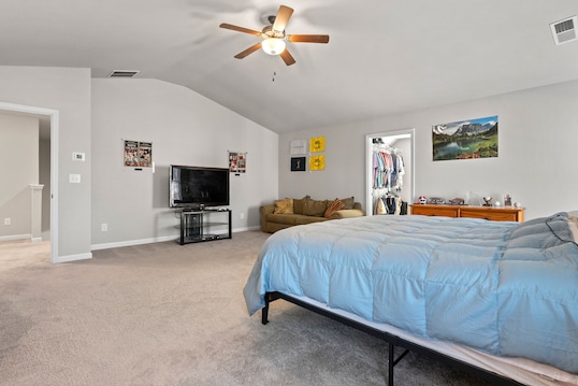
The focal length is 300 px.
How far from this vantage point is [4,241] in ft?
18.1

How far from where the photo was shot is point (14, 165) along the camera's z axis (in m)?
5.64

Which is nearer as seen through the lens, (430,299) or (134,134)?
(430,299)

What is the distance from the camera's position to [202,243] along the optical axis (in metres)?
5.38

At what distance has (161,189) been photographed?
5.63 m

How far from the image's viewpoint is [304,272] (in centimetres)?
197

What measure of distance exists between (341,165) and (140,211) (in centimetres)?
391

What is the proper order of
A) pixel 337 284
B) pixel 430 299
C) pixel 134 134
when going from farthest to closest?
pixel 134 134
pixel 337 284
pixel 430 299

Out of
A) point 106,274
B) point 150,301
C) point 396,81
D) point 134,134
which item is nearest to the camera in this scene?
point 150,301

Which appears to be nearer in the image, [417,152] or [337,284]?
[337,284]

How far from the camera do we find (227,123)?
6537 millimetres

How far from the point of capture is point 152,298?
281 cm

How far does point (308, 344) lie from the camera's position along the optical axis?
2.03 meters

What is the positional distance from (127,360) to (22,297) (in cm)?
181

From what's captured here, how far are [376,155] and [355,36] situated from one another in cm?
280

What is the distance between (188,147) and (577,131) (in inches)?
231

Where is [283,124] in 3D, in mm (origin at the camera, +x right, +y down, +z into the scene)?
(-136, -1531, 6735)

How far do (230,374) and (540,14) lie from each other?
3.92 meters

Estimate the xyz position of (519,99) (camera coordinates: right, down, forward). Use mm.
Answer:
(3062, -1246, 4075)

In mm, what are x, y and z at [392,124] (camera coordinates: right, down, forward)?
(1822, -1214, 5370)

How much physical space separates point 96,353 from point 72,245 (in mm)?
2934

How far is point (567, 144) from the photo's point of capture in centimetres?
376
